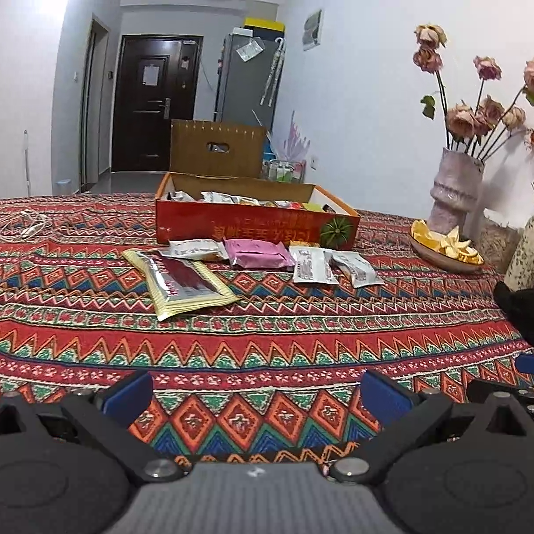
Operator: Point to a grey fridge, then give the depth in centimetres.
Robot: (247, 75), 257.4 cm
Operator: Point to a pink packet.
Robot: (258, 254)
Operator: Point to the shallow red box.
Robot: (256, 226)
